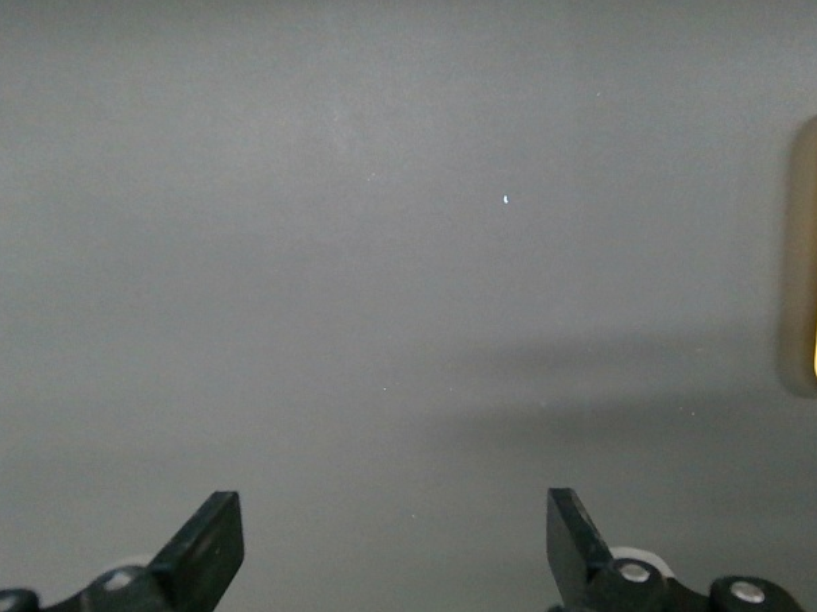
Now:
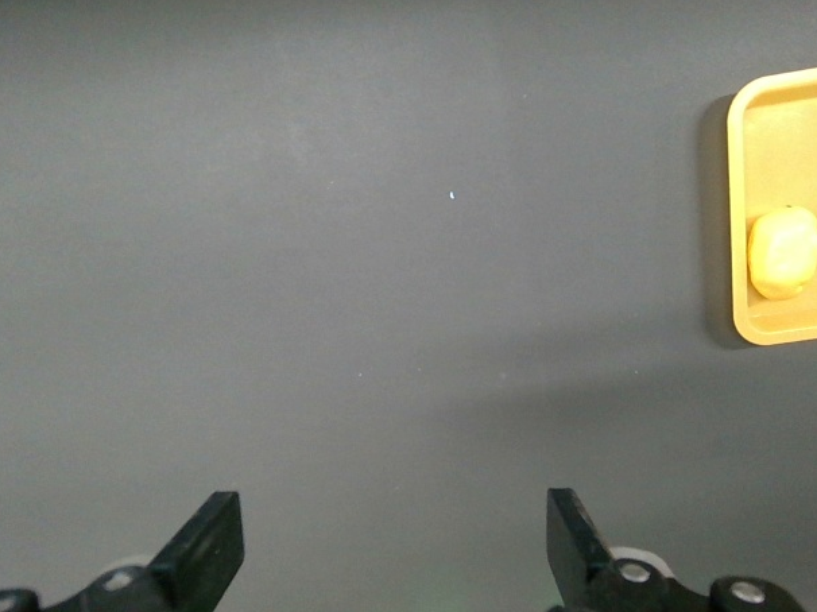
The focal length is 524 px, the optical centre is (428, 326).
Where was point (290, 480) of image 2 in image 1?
[298, 496]
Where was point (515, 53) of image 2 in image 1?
[592, 45]
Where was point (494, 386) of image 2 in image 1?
[532, 414]
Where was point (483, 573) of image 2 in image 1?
out of view
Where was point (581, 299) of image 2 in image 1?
[640, 327]
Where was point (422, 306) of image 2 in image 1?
[461, 319]
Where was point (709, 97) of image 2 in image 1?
[810, 111]
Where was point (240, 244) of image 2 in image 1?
[267, 234]
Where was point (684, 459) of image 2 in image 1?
[737, 514]
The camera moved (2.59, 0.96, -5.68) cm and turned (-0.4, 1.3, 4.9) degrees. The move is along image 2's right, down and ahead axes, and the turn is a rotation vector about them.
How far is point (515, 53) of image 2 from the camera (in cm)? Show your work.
Match in image 1: (592, 45)
Lens distortion: small
Corrected for the turn = (592, 45) rotated by (0.4, -1.3, -4.9) degrees = (555, 30)
Parallax in x = 555 - 515 = 40 px
Pixels from centre = 555 - 428 = 127 px
Depth = (focal length * move right - pixels from centre * move ahead) / parallax = (524 * 2.59 - 127 * (-5.68)) / 40 = (1357.16 - (-721.36)) / 40 = 2078.52 / 40 = 52.0 cm
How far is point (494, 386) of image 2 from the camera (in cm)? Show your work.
Match in image 1: (532, 414)
Lens distortion: small
Corrected for the turn = (532, 414) rotated by (0.4, -1.3, -4.9) degrees = (527, 401)
Parallax in x = 527 - 494 = 33 px
Pixels from centre = 527 - 428 = 99 px
Depth = (focal length * move right - pixels from centre * move ahead) / parallax = (524 * 2.59 - 99 * (-5.68)) / 33 = (1357.16 - (-562.32)) / 33 = 1919.48 / 33 = 58.2 cm
